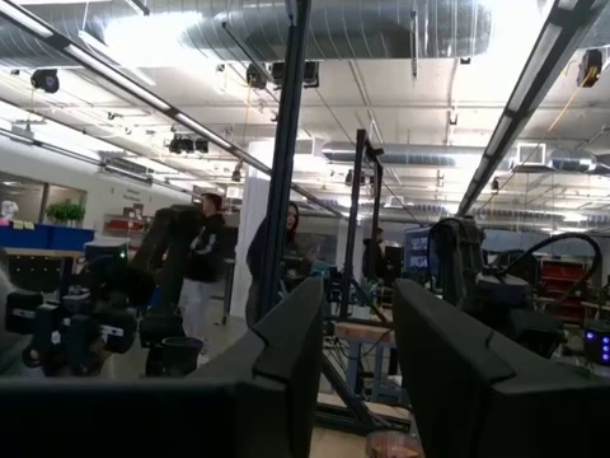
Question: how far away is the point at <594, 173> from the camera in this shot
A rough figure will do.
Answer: 463 centimetres

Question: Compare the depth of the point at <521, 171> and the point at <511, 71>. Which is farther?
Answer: The point at <521, 171>

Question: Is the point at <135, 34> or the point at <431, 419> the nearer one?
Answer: The point at <431, 419>

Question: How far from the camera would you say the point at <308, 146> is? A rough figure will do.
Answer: 517 centimetres

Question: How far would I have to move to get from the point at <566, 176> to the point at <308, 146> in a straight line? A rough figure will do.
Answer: 318 centimetres

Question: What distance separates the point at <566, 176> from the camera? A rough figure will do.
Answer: 485 centimetres

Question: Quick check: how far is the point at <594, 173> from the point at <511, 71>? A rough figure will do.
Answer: 241 centimetres

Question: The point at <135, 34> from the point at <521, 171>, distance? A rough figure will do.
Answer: 426 centimetres

